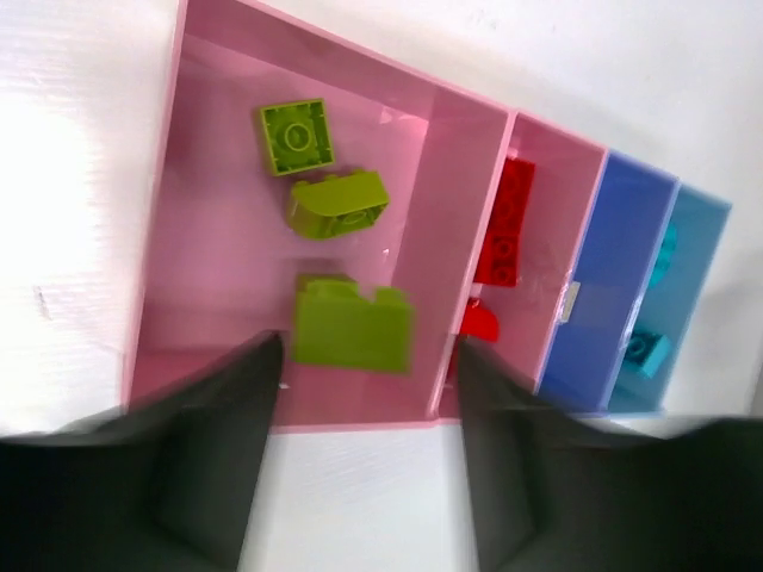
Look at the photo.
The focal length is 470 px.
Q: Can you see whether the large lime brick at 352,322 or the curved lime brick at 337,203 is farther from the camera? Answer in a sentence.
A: The curved lime brick is farther.
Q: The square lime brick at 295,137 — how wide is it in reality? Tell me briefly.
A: About 3.1cm, judging by the image.
